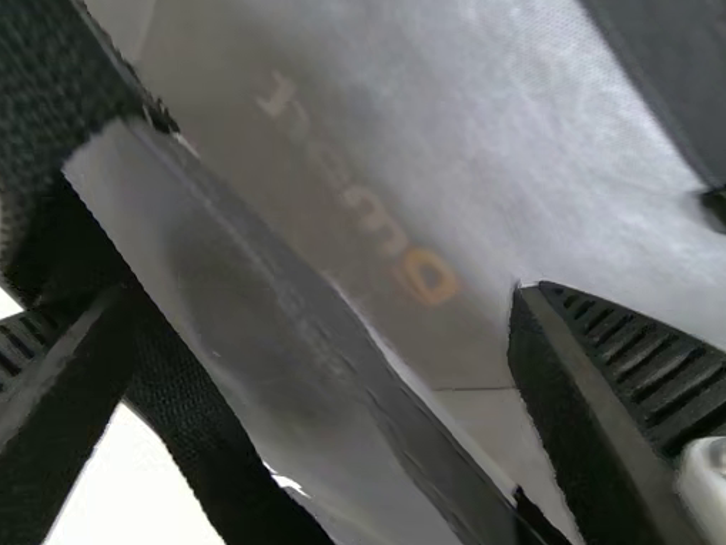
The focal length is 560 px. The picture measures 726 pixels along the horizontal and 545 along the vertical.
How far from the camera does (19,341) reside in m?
0.091

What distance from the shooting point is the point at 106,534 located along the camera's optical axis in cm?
38.5

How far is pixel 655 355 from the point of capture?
8.6cm

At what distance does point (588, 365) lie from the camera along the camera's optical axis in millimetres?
86

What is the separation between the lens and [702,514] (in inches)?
2.38

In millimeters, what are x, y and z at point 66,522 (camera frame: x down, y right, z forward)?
(168, -199, 375)

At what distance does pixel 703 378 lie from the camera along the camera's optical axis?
79 mm

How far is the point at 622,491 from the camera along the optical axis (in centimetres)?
6.9

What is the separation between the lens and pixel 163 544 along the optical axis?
1.319ft

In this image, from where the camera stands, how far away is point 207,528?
42.0cm
